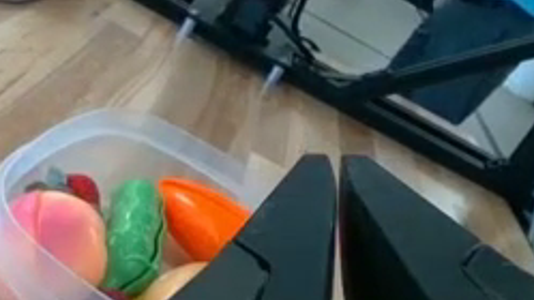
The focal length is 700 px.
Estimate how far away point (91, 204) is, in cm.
34.6
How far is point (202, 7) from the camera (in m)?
0.76
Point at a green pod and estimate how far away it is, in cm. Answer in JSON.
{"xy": [138, 204], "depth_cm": 34.7}
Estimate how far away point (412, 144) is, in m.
0.80
